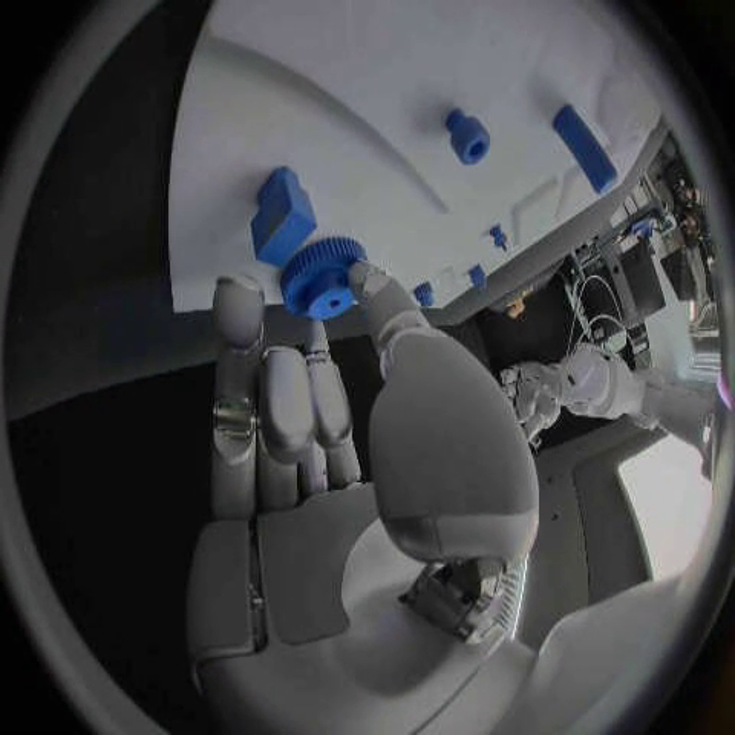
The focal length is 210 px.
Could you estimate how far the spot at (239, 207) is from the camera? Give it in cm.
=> I'd say 6.6 cm.
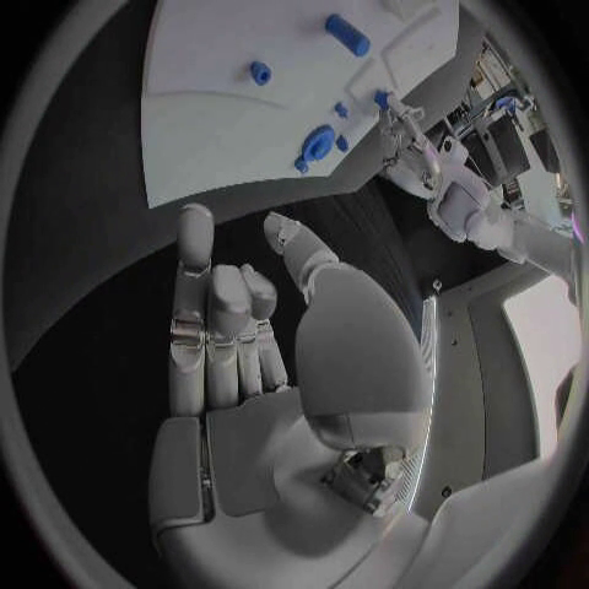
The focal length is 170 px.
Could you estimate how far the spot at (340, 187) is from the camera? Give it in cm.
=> I'd say 54.8 cm.
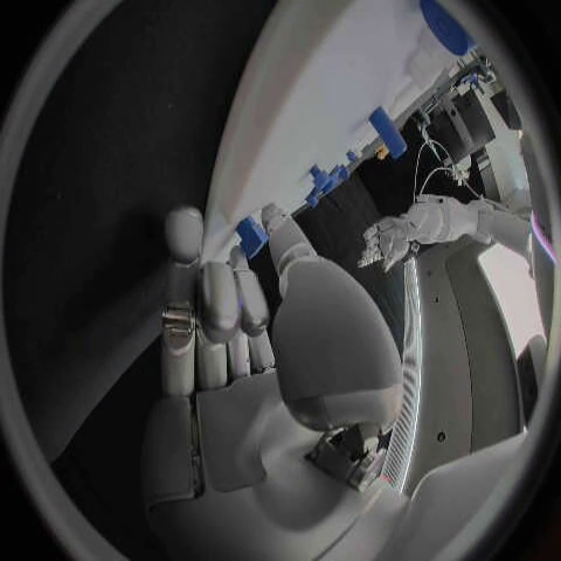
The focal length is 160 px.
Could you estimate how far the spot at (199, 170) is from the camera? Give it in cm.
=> I'd say 6.4 cm.
